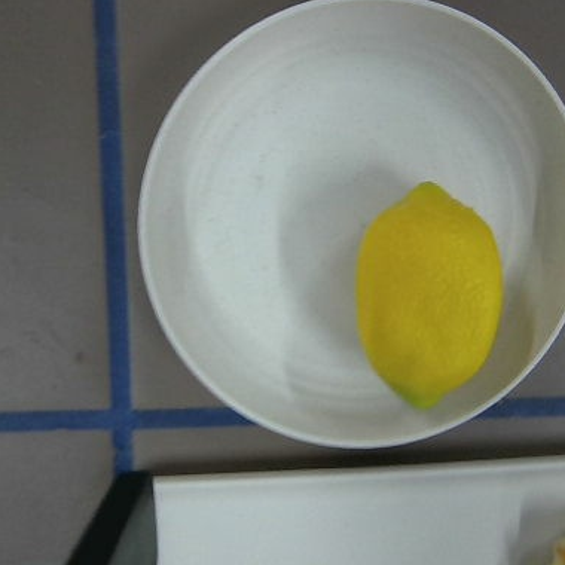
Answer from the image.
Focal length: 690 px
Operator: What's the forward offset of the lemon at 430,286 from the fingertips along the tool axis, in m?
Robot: 0.114 m
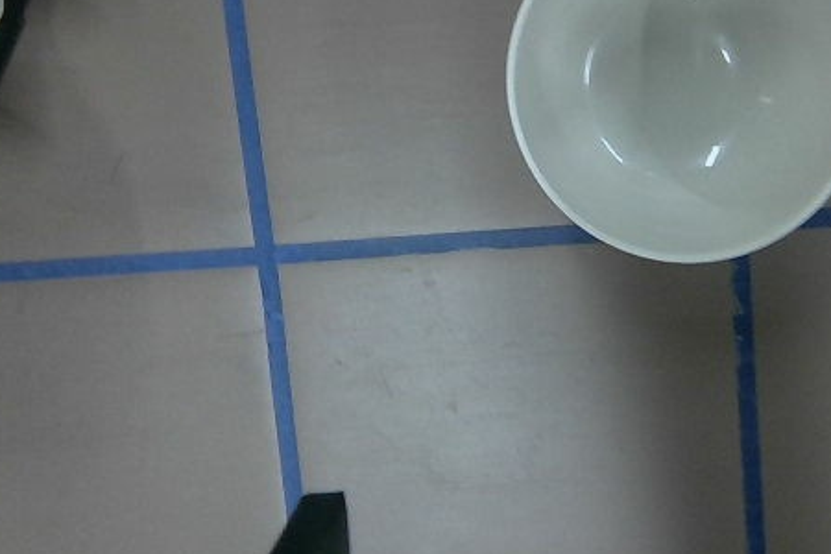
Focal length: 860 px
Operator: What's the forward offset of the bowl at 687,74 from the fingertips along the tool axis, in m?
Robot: 0.276 m
